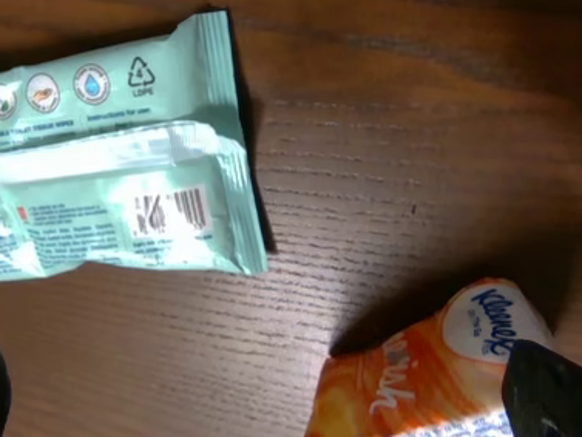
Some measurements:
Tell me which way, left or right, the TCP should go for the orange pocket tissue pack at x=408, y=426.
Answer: Right
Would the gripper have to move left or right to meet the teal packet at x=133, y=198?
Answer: Left
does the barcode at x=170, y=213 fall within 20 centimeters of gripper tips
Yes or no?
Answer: Yes
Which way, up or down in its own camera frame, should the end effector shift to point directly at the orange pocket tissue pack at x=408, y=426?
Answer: Down
